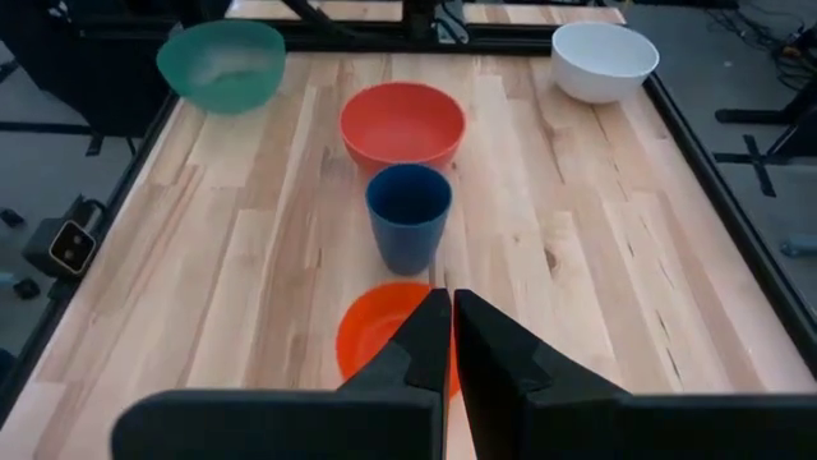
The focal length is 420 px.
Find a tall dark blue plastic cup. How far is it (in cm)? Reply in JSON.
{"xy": [410, 189], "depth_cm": 41.2}
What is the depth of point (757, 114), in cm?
228.2
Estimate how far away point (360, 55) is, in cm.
70.0
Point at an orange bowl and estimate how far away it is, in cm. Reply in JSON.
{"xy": [378, 312], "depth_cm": 39.6}
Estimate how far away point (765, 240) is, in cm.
46.4
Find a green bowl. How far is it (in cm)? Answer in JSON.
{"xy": [220, 61], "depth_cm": 63.5}
